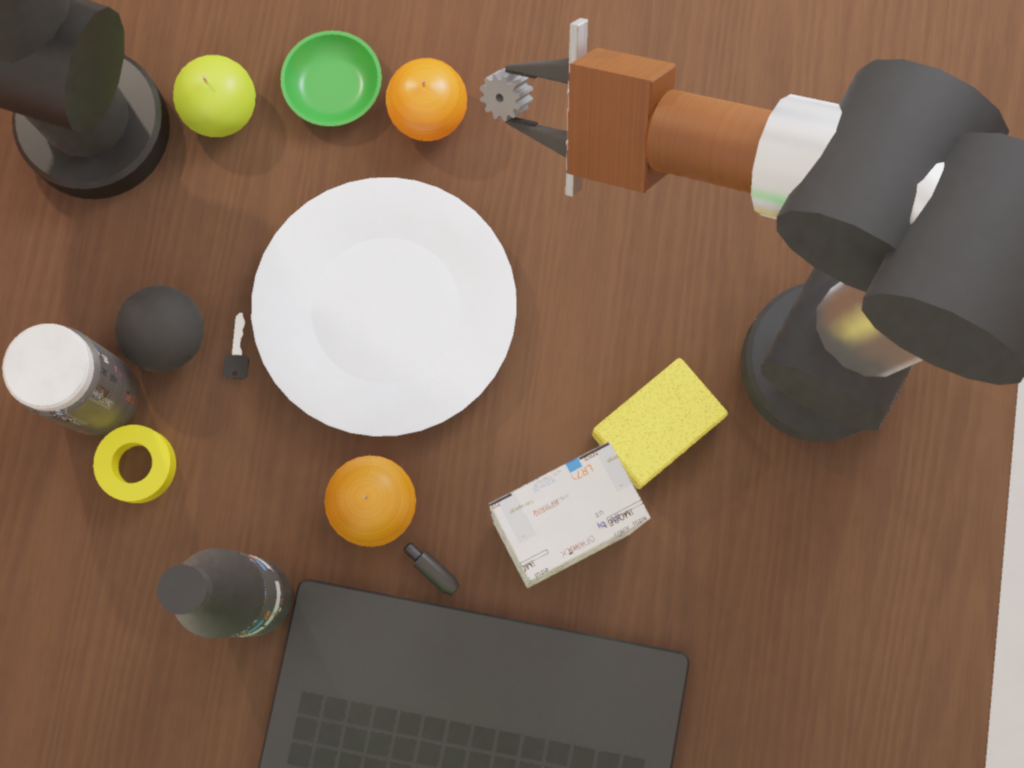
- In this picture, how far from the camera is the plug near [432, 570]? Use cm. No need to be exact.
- 105 cm
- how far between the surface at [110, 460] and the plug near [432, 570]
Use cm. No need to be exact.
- 26 cm
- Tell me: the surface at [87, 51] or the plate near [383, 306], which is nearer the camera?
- the surface at [87, 51]
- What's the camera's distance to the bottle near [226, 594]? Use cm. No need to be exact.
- 88 cm
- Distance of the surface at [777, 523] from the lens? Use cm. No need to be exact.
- 107 cm
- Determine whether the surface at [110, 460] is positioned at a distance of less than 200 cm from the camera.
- yes
